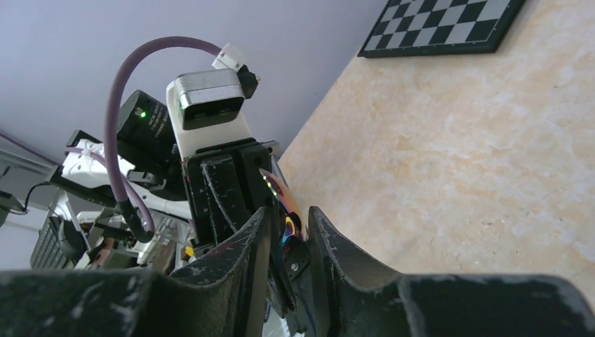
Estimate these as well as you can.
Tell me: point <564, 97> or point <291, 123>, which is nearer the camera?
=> point <564, 97>
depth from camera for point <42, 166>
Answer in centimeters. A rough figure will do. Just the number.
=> 71
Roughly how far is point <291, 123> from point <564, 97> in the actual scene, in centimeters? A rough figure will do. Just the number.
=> 59
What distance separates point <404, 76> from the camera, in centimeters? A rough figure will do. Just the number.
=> 56
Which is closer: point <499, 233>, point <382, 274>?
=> point <382, 274>
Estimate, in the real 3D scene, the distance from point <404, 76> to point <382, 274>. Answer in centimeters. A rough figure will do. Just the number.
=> 56
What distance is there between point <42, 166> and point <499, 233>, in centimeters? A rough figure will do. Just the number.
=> 91
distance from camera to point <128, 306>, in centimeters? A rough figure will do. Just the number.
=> 3
